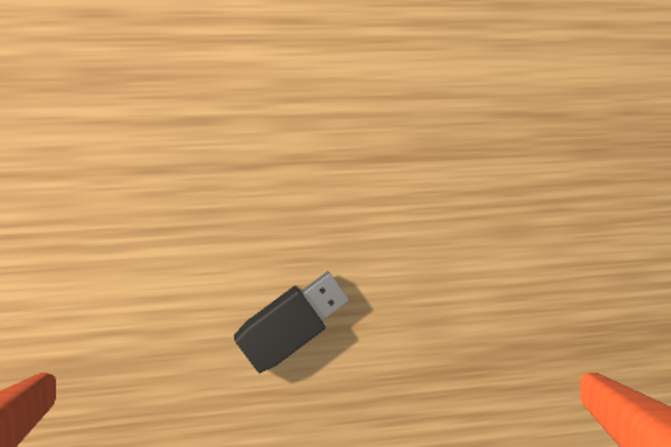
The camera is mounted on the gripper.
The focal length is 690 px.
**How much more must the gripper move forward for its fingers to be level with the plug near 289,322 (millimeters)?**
Approximately 107 mm.

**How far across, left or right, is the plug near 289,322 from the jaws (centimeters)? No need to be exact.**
1 cm to the left.

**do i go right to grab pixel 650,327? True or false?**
True.

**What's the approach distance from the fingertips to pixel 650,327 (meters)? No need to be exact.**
Approximately 0.14 m.

